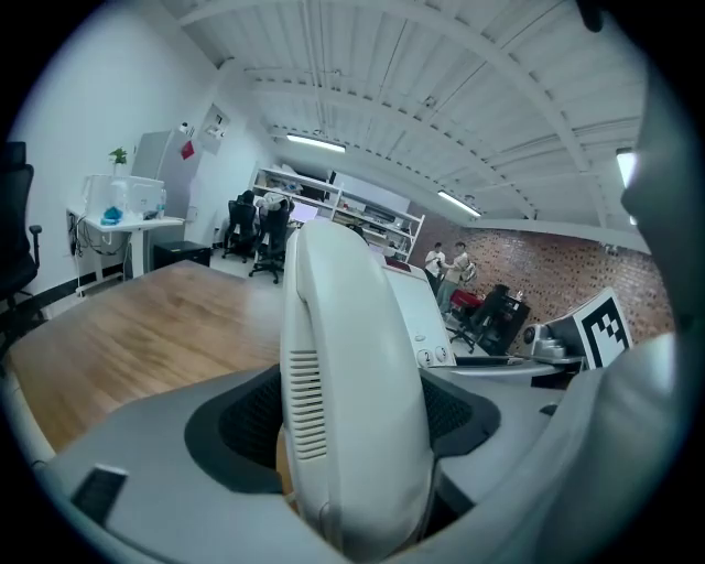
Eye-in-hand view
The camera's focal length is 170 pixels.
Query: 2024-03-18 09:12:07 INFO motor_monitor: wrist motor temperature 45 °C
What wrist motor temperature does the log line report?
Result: 45 °C
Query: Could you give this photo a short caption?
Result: A gripper holds a pale telephone above a wooden table in a busy workspace.
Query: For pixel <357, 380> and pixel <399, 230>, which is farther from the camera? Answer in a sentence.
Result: It would be pixel <399, 230>.
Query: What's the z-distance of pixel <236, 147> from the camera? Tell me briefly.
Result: Estimated at 6.3ft.
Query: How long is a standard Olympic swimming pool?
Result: An Olympic swimming pool is 50 metres long.
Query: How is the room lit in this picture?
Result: Bright tube lights on the ceiling light the room with a cool white glow.
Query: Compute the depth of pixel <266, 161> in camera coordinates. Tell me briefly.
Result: 10.3ft or so.
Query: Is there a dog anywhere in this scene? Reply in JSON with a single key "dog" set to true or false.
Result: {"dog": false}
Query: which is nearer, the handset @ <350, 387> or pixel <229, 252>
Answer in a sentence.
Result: That's the handset @ <350, 387>.
